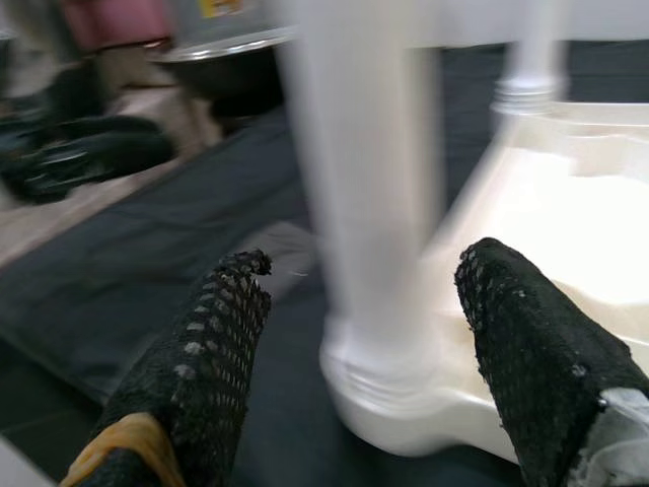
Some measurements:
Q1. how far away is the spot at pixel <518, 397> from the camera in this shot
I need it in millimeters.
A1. ~71 mm.

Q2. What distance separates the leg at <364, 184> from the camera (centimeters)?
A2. ~13.0 cm.

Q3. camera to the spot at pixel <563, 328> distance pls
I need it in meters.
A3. ~0.064 m.

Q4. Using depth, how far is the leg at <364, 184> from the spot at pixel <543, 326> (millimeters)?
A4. ~75 mm.

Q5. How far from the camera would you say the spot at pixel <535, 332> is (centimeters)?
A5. ~6.6 cm.

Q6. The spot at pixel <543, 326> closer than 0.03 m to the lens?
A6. No.

